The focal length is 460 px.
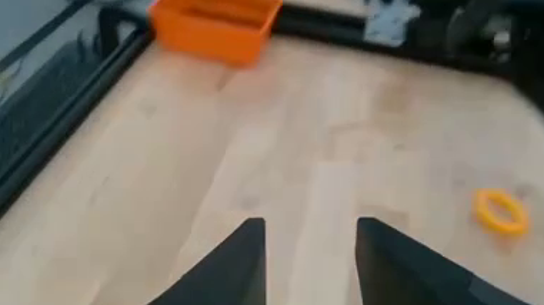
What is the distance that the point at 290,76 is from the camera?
0.592m

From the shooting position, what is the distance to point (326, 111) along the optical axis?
0.544 metres

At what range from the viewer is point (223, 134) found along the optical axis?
499 millimetres

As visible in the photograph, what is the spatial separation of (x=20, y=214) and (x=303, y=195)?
0.254 metres

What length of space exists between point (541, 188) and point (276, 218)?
0.285 meters

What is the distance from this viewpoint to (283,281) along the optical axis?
0.374 meters

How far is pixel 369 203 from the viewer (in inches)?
17.54

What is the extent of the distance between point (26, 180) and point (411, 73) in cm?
48.0

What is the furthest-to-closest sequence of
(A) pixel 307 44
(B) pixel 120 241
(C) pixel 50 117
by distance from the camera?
1. (A) pixel 307 44
2. (C) pixel 50 117
3. (B) pixel 120 241

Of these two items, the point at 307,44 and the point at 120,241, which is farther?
the point at 307,44

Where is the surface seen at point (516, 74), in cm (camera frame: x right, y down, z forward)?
(14.2, -4.5, 27.0)

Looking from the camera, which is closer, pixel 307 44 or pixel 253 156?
pixel 253 156

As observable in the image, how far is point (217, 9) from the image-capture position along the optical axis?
658mm

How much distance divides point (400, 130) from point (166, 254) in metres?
0.299

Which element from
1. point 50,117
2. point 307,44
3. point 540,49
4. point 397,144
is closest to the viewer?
point 540,49

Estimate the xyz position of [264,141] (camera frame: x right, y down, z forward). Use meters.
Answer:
(-0.008, -0.011, 0.496)

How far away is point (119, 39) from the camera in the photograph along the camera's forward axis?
0.627 metres

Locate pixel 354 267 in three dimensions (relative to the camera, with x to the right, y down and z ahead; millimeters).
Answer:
(70, 97, 391)

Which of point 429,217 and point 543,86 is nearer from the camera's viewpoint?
point 543,86

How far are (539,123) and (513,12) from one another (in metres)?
0.387

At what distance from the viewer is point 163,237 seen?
1.295 ft

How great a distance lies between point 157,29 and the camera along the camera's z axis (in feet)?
1.923
